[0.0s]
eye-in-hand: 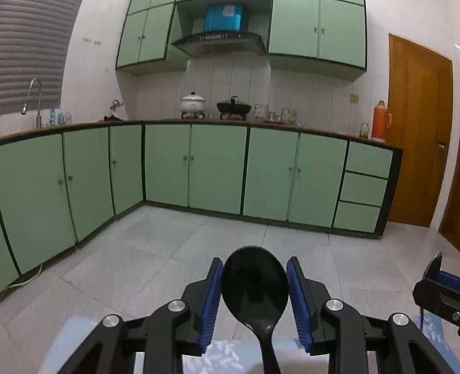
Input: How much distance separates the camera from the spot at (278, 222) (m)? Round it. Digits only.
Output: 1.7
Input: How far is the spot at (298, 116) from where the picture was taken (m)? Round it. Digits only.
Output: 2.0
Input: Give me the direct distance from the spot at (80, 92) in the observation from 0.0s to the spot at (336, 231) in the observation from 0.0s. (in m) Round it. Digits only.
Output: 2.5
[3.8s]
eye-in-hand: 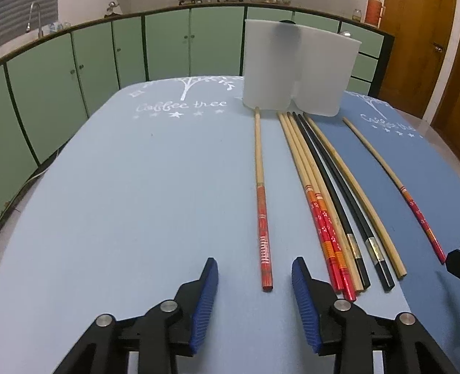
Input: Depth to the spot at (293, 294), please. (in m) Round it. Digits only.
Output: 0.1
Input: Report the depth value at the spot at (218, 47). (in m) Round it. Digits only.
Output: 1.6
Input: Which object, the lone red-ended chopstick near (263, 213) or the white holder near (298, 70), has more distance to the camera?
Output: white holder
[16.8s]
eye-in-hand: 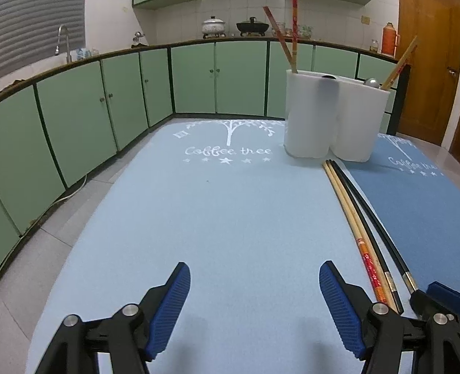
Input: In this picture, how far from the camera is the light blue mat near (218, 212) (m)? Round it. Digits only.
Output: 0.2
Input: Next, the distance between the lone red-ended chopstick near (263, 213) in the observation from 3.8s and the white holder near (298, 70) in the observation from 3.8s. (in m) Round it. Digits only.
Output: 0.2
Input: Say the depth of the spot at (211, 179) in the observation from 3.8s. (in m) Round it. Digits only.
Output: 0.2
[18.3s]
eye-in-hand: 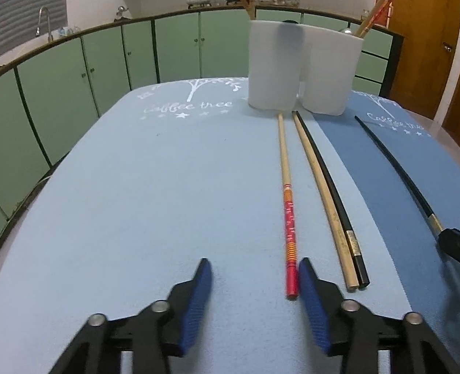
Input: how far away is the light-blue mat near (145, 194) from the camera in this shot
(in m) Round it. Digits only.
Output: 0.2
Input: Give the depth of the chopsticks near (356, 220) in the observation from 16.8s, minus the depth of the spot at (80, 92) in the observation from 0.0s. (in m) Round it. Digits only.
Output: -1.4
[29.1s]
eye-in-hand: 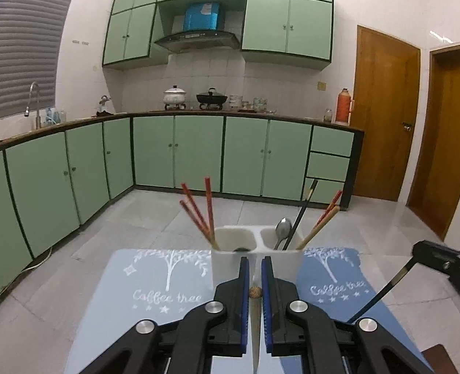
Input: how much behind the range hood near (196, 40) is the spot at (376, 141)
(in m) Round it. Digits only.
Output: 0.4
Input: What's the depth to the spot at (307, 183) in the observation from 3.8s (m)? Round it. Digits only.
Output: 0.2
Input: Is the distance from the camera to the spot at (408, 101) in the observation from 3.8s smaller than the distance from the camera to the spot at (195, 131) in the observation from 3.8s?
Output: No
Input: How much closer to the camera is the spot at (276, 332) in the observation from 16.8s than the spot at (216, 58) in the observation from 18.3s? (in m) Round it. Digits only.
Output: 1.6
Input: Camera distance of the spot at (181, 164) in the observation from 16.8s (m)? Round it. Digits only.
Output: 0.3
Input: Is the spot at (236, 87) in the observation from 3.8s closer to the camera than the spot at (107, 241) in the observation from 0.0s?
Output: Yes
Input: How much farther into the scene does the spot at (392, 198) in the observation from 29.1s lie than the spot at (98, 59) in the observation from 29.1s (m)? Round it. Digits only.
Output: 0.4
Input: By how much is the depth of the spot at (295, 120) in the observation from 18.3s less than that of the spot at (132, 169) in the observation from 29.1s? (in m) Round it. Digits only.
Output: 1.9
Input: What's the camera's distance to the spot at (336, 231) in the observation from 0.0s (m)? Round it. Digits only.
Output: 1.6
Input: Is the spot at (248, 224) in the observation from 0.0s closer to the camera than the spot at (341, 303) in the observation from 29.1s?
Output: No
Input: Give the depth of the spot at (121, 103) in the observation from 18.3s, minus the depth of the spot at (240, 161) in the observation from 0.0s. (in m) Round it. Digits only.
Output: -1.3
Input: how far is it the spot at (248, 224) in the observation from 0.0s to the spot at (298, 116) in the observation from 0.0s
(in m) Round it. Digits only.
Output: 1.1
